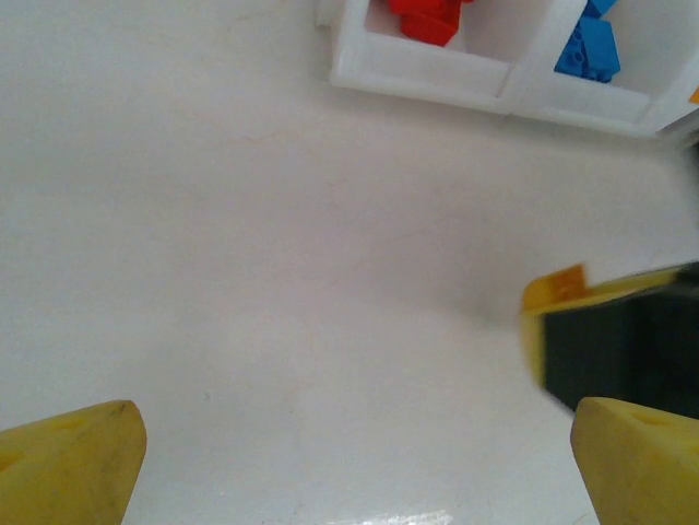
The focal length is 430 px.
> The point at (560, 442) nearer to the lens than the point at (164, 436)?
No.
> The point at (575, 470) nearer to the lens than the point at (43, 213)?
No.
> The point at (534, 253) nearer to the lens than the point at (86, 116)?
No.
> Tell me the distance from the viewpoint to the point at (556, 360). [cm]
18.3 cm.
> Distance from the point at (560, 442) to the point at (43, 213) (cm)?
31.7 cm.
